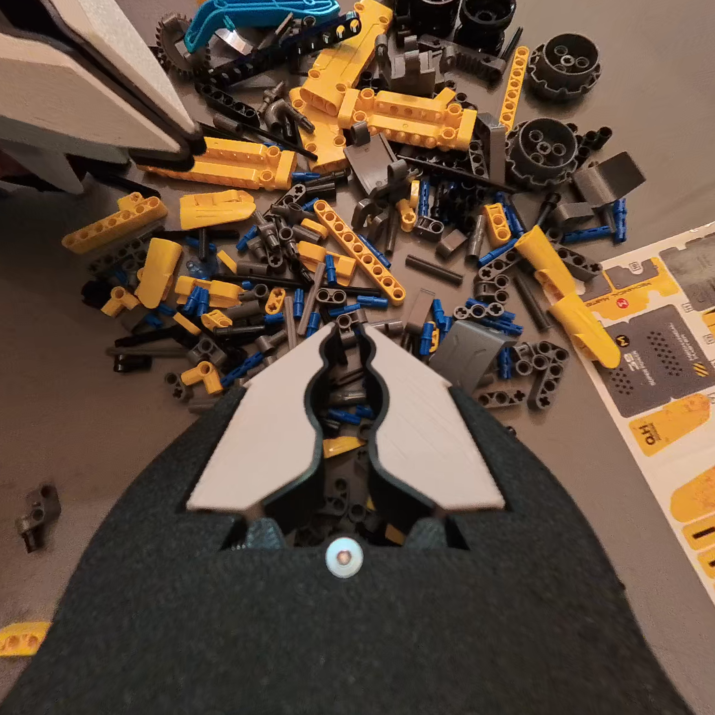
[request] Find the distance between the surface at [250, 167] and the camera. (in cm) No need to be exact. Digits only.
[reply] 18
[request] Of the surface at [196, 502] and the surface at [644, 4], which sits deeper in the scene?
[reply] surface at [644, 4]
[request] Could you estimate how far the surface at [59, 345] is from the camera (cm)? No need to be exact. Digits only.
[reply] 16
[request] Has the surface at [62, 89] got more than 20 centimetres of space between it and the camera?
[reply] no
